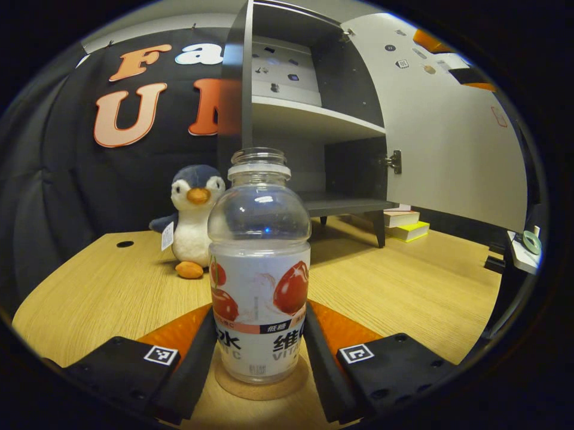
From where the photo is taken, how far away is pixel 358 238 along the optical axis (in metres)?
0.511

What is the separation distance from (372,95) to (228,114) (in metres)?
0.400

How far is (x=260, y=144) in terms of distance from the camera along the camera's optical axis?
501 mm

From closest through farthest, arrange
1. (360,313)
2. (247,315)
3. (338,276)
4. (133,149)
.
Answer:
(247,315) < (360,313) < (338,276) < (133,149)

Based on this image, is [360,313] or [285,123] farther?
[285,123]

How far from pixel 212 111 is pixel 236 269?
2.322 feet

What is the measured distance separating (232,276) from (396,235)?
0.541m

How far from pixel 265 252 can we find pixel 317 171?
21.55 inches

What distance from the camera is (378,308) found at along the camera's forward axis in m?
0.225

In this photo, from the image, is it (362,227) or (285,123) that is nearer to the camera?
(285,123)

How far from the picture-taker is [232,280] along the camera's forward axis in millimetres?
91

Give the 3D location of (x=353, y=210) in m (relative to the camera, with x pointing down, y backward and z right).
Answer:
(-0.009, -0.338, 0.123)

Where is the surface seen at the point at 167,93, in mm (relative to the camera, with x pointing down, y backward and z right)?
(-545, -483, -432)

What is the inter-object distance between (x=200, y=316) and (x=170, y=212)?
610mm

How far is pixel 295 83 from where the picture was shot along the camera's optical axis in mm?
544

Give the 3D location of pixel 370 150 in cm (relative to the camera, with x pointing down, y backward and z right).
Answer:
(-18.6, -43.5, 22.0)

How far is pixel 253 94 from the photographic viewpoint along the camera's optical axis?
48.6 centimetres

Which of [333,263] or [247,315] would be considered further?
[333,263]

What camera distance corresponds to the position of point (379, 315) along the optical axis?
0.210m

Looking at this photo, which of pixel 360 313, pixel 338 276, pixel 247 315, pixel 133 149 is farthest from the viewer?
pixel 133 149

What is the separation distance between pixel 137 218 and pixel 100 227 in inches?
7.50

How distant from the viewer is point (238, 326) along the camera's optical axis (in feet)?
0.296

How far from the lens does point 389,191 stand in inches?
15.74
